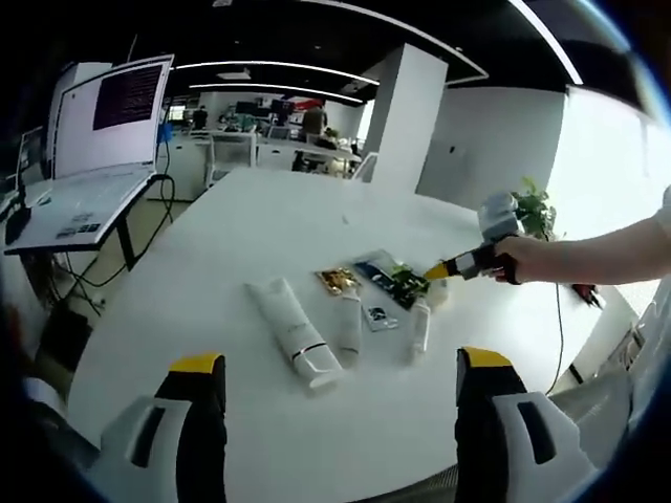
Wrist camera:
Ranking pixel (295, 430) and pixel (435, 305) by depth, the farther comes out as pixel (435, 305).
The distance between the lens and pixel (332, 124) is 5.43 metres.
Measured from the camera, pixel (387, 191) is 1.14 metres away.
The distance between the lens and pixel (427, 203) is 1.13 metres.
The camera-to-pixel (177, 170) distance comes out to 1.90 metres.
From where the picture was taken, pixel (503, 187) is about 2.16 metres away.
